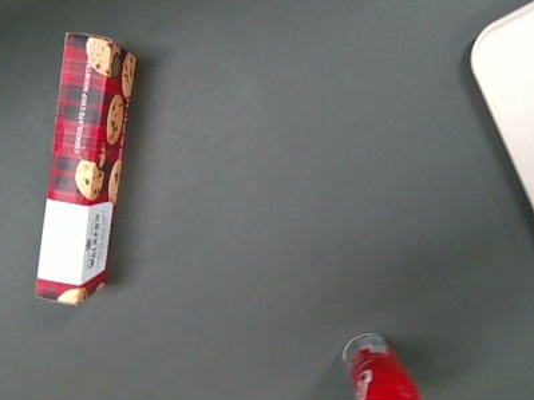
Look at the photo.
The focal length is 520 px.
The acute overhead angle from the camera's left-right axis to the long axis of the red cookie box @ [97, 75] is 80°.
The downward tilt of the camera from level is 86°.
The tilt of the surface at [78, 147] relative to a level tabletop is 2°.
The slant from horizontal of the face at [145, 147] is 0°.
